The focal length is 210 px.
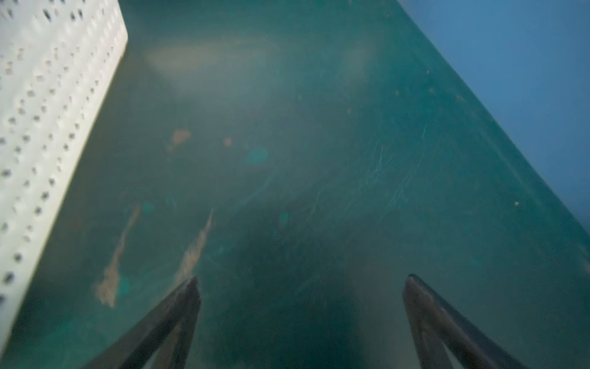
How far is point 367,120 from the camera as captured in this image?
0.200 m

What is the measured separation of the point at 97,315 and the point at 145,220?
55 mm

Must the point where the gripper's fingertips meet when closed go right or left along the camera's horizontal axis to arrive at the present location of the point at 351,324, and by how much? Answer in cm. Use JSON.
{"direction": "right", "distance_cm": 3.4}

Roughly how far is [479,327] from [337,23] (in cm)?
31.7

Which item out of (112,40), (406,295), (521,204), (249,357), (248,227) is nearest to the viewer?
(406,295)

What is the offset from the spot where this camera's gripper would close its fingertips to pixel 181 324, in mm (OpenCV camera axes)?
(-46, 7, -11)

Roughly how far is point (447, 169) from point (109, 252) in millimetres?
266

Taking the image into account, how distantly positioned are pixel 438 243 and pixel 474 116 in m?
0.142

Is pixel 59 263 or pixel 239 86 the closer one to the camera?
pixel 59 263

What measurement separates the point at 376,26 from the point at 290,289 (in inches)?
12.21

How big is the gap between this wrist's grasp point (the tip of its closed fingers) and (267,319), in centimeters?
4.7

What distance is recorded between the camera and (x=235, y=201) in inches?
6.17

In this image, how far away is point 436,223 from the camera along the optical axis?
15.8 cm

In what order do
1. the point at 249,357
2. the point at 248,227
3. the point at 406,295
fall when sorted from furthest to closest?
the point at 248,227 > the point at 249,357 > the point at 406,295

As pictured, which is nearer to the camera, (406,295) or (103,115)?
(406,295)

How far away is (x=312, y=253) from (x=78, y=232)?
161mm

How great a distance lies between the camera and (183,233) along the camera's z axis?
145mm

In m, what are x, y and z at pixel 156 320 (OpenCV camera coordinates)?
(-0.047, 0.046, 0.069)

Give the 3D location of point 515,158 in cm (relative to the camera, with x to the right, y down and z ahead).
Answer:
(20.3, -1.2, 19.0)

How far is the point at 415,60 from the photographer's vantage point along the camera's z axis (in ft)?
0.809

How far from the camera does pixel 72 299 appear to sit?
12.4 centimetres

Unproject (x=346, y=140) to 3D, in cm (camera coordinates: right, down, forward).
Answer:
(4.5, -2.8, 18.8)

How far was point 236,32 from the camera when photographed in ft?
0.825

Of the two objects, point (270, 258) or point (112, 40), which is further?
point (112, 40)

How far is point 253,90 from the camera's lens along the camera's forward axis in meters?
0.209

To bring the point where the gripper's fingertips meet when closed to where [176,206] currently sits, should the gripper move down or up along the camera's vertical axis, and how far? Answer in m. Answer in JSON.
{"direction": "up", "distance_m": 0.028}

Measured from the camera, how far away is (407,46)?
25.7 cm
